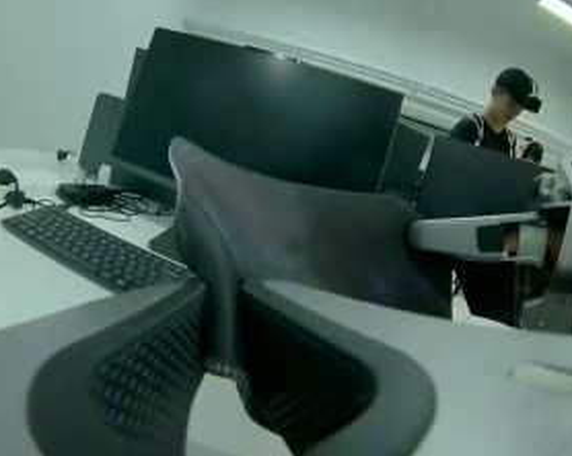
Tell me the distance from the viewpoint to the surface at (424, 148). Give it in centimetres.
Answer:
114.0
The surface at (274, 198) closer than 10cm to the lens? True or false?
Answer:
false
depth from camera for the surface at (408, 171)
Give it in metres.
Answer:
1.130
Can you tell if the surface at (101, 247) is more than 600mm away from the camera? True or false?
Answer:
false
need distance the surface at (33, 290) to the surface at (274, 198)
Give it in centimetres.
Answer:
34.4
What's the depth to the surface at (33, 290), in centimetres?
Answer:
31.7
